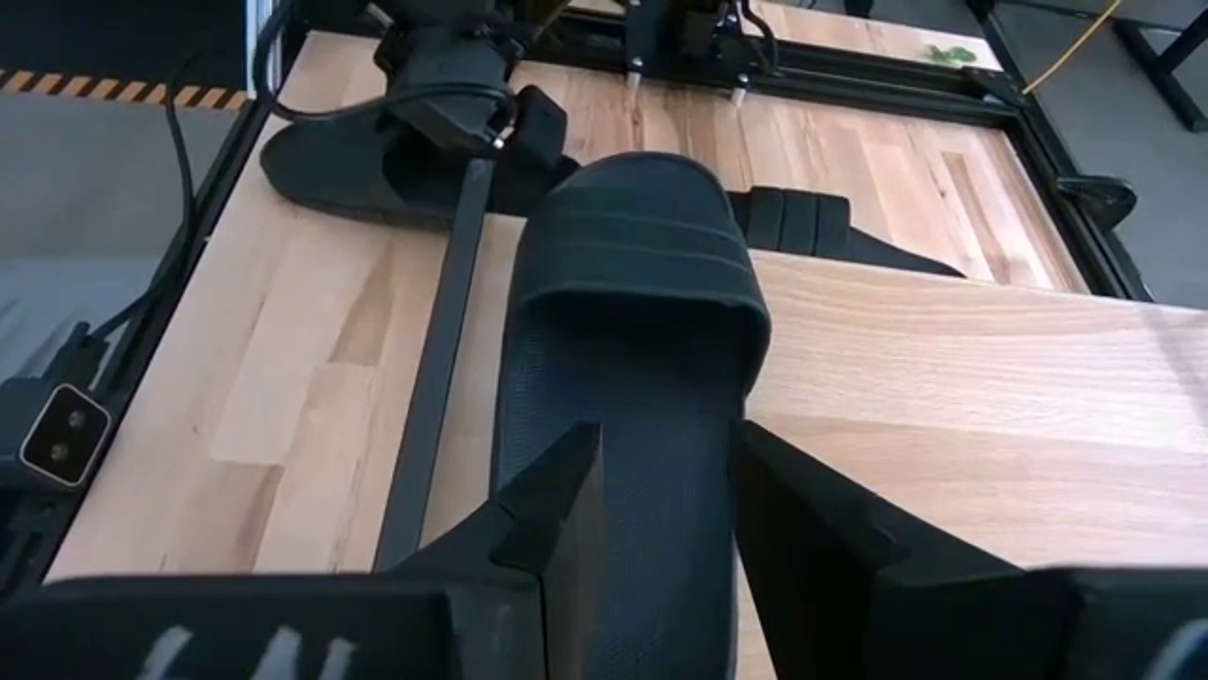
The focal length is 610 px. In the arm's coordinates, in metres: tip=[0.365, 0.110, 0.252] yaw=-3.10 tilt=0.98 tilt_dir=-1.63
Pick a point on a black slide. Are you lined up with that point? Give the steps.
Black slide: at (638, 322)
Where the gripper would land if it went straight down: (610, 571)
Gap right in the picture ~ 0.010 m
Gap up in the picture ~ 0.087 m
Picture right, in the arm's axes = (cos(yaw), sin(yaw)) = (cos(-3.10), sin(-3.10)) = (-0.999, -0.042)
Picture up, in the arm's axes = (-sin(yaw), cos(yaw)) = (0.042, -0.999)
Move = gap right * picture right + gap up * picture up = 0.010 * (-0.999, -0.042) + 0.087 * (0.042, -0.999) = (-0.006, -0.087) m
Goal = tip + move = (0.365, 0.110) + (-0.006, -0.087) = (0.359, 0.023) m
Distance to move = sqrt((-0.006)**2 + (-0.087)**2) = 0.087 m
Lined up (within 0.02 m)? 0.087 >= 0.02, so no
